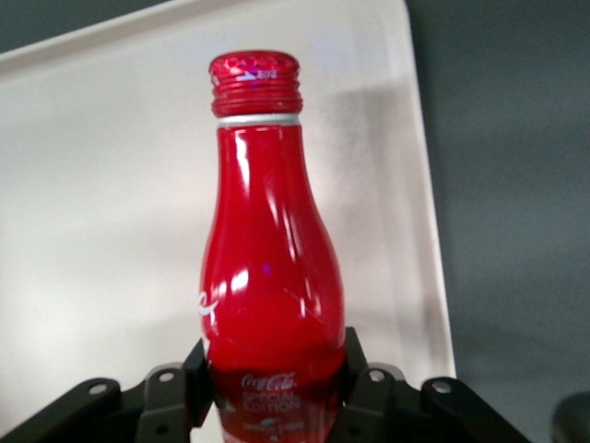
Now find how far the coke bottle located at (267, 268) is from the point at (111, 42). Use cm.
Answer: That's roughly 16.1 cm.
Of the point at (406, 187) and the point at (63, 186), which has the smaller depth?
Answer: The point at (406, 187), I think.
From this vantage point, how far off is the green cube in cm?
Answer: The camera can't see the green cube from here.
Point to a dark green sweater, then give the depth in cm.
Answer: The camera can't see the dark green sweater from here.
What is the depth value of the beige tray located at (101, 184) in cm?
Answer: The beige tray located at (101, 184) sits about 20.1 cm away.
